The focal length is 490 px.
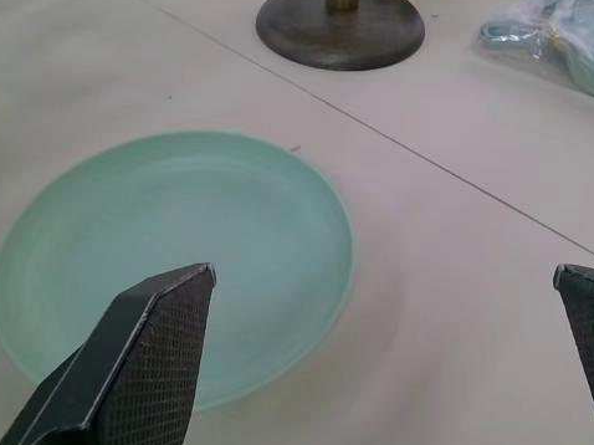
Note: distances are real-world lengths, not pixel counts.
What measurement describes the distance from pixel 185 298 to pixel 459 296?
0.736 feet

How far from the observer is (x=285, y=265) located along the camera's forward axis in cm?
28.6

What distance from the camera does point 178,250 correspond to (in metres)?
0.30

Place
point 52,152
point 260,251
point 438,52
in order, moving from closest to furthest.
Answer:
point 260,251, point 52,152, point 438,52

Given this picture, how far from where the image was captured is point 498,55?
45.1cm

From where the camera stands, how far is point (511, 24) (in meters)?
0.46

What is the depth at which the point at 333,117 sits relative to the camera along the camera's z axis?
39.2 cm

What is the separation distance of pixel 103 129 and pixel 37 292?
15.4 cm

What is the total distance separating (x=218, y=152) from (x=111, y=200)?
7.5cm

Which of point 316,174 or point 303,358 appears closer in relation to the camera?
point 303,358

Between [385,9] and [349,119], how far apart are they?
0.16 m

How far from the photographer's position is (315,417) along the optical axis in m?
0.23

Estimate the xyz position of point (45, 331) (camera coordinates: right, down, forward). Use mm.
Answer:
(-129, 56, 253)

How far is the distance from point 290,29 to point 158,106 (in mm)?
144

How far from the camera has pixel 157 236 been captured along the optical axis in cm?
30.8

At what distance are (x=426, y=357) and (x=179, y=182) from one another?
0.19 m

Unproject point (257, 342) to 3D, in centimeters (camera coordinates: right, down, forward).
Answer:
(-2.0, 6.1, 24.9)

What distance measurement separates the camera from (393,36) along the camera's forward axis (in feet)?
1.49

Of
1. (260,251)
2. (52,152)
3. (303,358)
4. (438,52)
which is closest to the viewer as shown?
(303,358)

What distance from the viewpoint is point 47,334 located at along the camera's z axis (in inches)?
9.94

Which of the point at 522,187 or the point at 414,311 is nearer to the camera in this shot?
the point at 414,311

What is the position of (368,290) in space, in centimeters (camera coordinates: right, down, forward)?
(4.0, 3.8, 27.5)

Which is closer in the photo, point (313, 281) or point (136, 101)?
point (313, 281)
